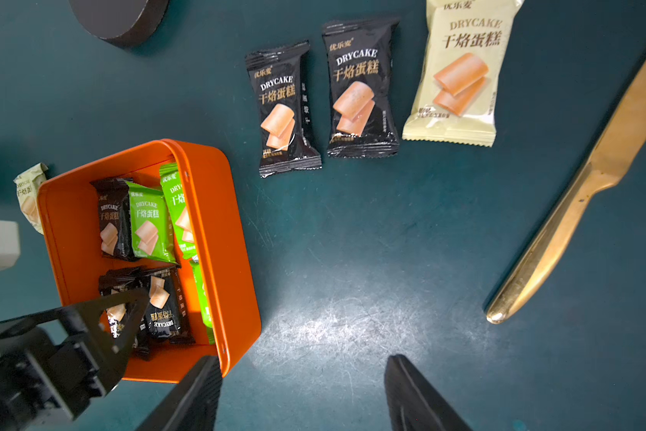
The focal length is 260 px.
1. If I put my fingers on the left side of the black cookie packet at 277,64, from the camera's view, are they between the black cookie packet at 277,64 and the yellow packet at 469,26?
no
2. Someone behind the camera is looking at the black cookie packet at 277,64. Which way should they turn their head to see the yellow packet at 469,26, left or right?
right
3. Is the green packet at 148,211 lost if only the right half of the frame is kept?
yes
